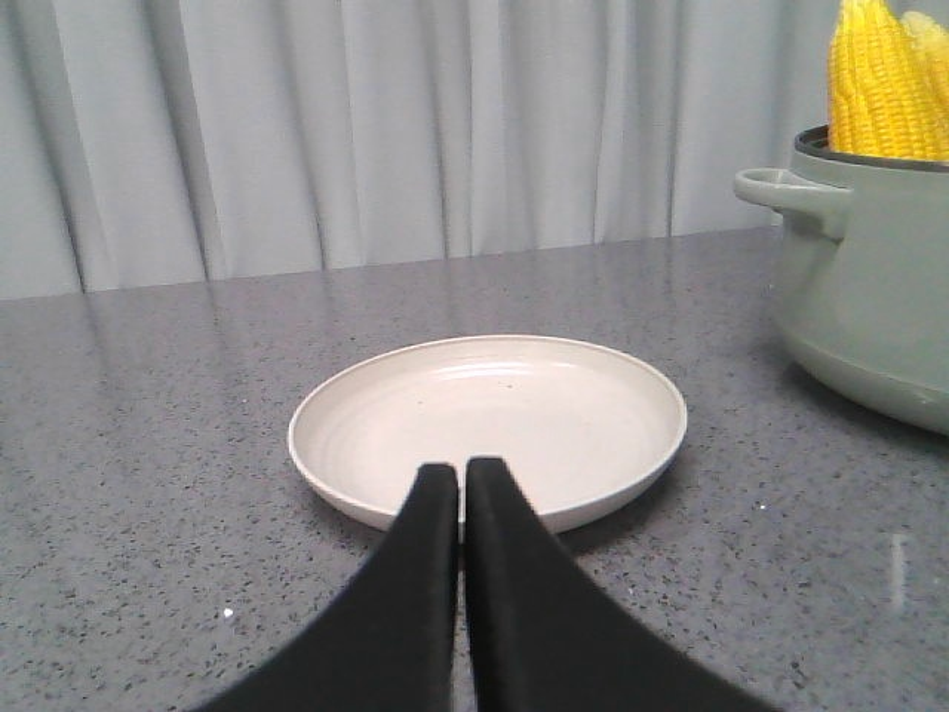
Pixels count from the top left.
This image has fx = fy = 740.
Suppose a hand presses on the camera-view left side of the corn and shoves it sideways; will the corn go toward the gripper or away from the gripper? away from the gripper
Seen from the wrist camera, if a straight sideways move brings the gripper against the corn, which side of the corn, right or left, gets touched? left
